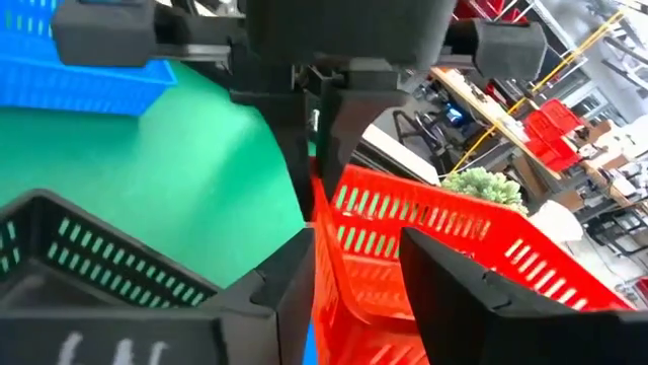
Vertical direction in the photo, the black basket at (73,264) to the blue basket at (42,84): up.
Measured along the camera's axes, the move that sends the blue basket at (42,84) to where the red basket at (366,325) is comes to 8.7 inches to the right, 4.5 inches down and 5.9 inches back.
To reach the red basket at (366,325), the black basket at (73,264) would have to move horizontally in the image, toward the right.
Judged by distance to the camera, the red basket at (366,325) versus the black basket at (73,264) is closer.
